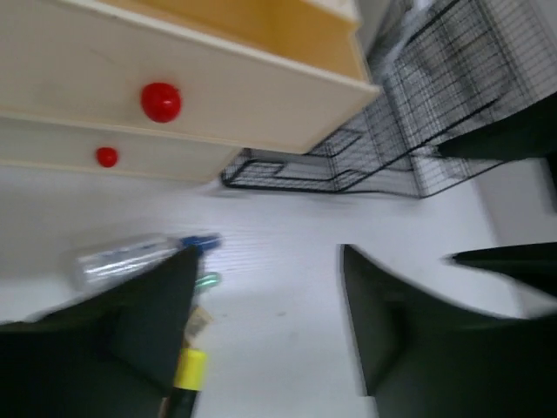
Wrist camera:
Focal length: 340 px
Operator: how much further forward from the jaw tips to the red knob at (161, 100)
(in centimetres) Roughly is fine.
Robot: 6
Operator: what depth is the drawer at (267, 78) at
(in centimetres) Roughly is fine.
Robot: 16
Operator: Estimate the left/right move needed to align the gripper with the red knob at (161, 100). (in centimetres) Roughly is fine.
Robot: left 5
